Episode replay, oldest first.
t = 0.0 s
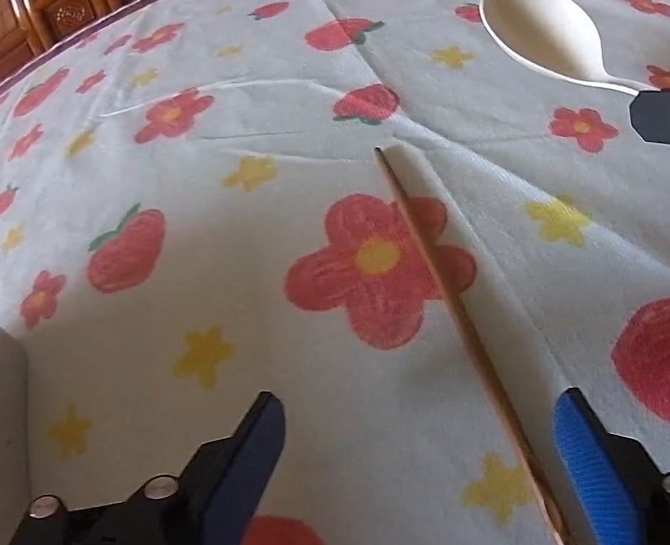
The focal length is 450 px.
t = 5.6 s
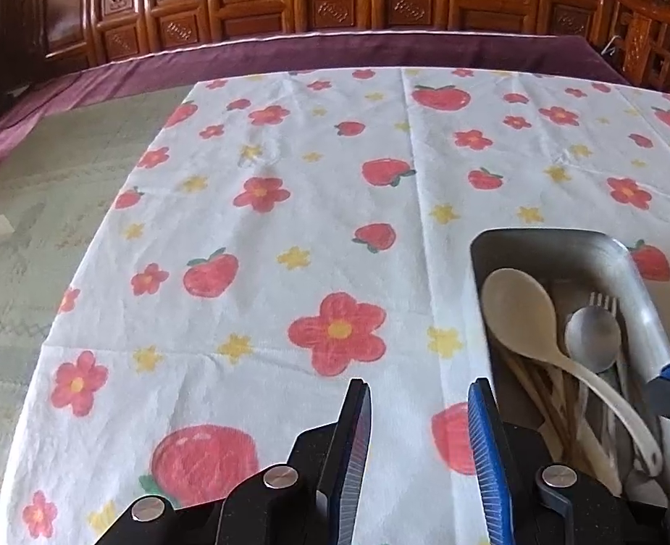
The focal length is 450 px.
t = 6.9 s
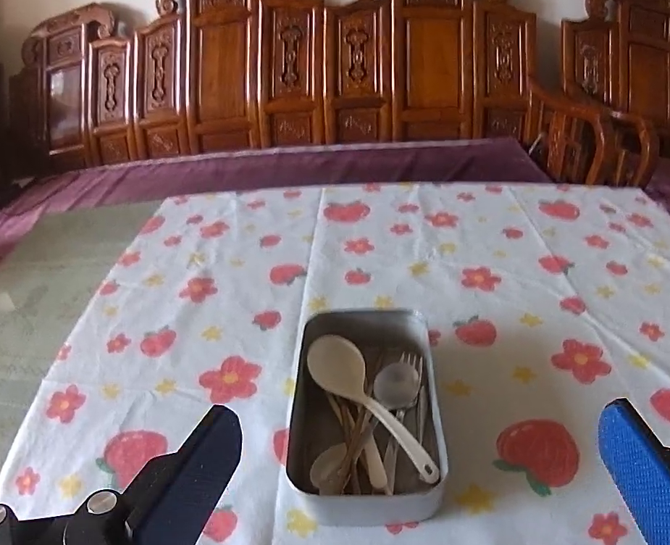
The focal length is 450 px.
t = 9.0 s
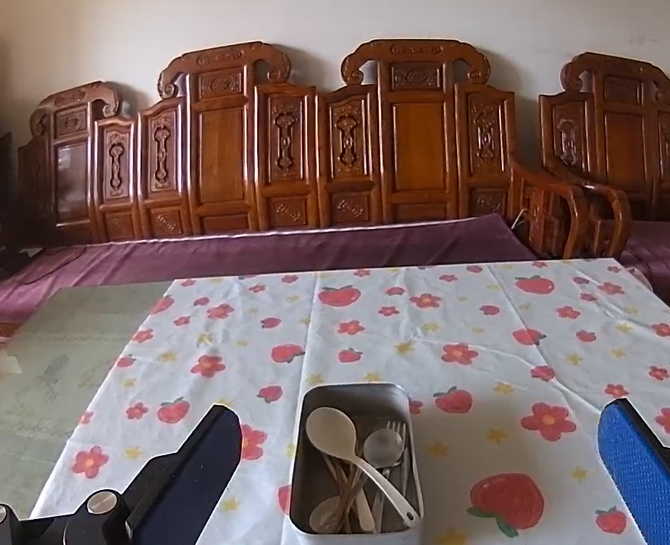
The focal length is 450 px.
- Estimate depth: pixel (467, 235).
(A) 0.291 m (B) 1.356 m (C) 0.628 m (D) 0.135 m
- (B) 1.356 m
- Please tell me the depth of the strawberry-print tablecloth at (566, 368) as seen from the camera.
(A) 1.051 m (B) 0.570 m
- (B) 0.570 m
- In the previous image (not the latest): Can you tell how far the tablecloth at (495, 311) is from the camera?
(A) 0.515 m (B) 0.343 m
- (A) 0.515 m
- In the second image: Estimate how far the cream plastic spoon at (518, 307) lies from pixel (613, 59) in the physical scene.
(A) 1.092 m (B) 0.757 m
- (A) 1.092 m
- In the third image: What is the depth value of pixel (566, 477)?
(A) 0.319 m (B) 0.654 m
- (A) 0.319 m
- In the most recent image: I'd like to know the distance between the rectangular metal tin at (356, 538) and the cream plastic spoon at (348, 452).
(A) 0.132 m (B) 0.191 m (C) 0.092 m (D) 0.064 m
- (A) 0.132 m
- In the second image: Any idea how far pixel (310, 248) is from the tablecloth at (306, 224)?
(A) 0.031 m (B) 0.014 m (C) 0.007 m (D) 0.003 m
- (A) 0.031 m
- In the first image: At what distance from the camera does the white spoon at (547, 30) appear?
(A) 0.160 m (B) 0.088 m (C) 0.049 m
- (A) 0.160 m
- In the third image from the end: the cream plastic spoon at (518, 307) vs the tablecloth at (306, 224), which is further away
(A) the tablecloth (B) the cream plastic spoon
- (A) the tablecloth
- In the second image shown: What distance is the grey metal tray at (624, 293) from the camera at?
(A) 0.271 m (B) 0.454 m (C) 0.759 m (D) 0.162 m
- (A) 0.271 m
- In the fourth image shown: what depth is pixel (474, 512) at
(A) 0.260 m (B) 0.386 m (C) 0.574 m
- (B) 0.386 m
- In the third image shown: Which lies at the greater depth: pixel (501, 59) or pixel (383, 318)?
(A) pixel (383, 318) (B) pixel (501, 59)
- (B) pixel (501, 59)
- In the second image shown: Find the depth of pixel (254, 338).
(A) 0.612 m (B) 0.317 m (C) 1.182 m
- (B) 0.317 m
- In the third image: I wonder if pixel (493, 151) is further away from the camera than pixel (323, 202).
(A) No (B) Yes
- (B) Yes
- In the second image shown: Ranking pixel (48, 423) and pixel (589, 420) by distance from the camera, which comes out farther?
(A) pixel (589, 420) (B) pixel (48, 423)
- (B) pixel (48, 423)
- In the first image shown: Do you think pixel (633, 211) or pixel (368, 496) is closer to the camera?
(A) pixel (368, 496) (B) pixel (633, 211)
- (A) pixel (368, 496)
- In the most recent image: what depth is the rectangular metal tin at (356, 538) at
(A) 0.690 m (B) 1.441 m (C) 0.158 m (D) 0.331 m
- (D) 0.331 m
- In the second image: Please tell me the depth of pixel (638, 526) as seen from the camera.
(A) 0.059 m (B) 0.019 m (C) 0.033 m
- (A) 0.059 m
